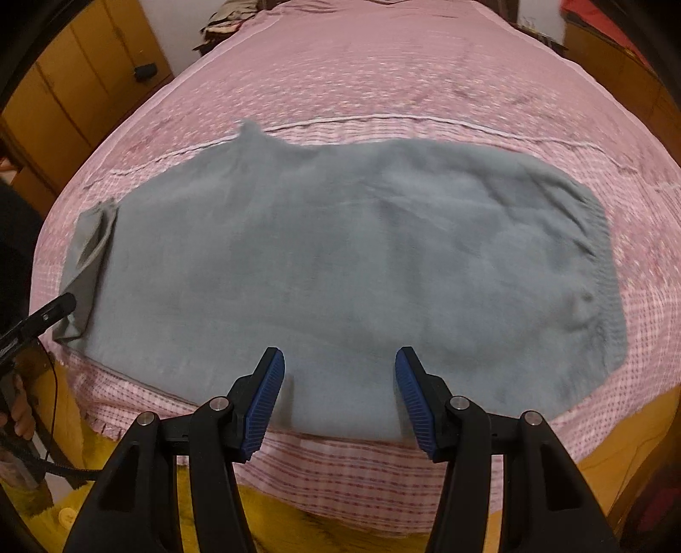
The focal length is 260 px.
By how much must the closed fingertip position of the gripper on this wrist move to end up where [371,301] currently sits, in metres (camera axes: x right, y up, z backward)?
(0.014, 0.029, -0.004)

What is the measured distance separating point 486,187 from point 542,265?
0.06 meters

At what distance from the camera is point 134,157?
0.891 ft

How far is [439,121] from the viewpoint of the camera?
184mm

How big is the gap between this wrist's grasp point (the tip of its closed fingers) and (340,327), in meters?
0.02

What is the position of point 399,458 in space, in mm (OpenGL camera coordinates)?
(30, -89, -113)

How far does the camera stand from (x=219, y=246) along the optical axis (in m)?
0.16

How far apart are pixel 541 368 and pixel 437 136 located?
17.9 cm

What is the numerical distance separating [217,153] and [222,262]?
10.8 cm

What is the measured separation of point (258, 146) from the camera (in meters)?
0.18

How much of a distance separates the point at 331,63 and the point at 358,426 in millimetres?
431

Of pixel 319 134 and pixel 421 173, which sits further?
pixel 319 134

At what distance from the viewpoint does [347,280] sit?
0.456 feet

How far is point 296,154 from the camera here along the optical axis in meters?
0.17

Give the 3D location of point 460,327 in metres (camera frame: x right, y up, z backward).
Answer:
(0.057, -0.019, -0.116)

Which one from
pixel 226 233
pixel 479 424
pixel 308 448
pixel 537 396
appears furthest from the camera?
pixel 226 233

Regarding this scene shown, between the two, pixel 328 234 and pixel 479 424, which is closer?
pixel 479 424

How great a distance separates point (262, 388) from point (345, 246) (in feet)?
0.29

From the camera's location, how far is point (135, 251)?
0.594 feet

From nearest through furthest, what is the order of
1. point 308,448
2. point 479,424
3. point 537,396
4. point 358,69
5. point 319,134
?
1. point 479,424
2. point 537,396
3. point 308,448
4. point 319,134
5. point 358,69

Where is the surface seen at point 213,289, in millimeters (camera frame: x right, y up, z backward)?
(-84, -2, -157)

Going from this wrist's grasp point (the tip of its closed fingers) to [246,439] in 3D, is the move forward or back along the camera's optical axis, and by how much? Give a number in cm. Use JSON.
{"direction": "back", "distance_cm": 6.4}

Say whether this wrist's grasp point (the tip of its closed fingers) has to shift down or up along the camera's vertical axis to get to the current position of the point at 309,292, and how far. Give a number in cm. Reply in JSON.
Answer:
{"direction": "up", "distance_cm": 3.3}

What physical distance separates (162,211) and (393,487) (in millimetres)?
266

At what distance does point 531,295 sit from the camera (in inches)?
4.29

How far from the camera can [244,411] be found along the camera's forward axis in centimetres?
7.3

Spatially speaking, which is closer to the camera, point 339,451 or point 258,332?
point 339,451
